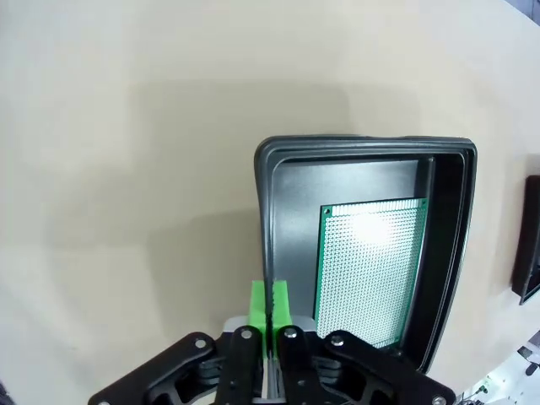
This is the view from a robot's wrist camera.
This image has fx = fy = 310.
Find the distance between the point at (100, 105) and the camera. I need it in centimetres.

16.0 centimetres

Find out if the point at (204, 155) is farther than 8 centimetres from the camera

Yep

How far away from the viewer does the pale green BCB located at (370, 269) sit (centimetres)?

17.3 centimetres

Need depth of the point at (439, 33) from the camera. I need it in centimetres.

21.5 centimetres

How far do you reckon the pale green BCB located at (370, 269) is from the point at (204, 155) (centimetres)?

12.4 centimetres

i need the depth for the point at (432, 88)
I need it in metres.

0.224 metres

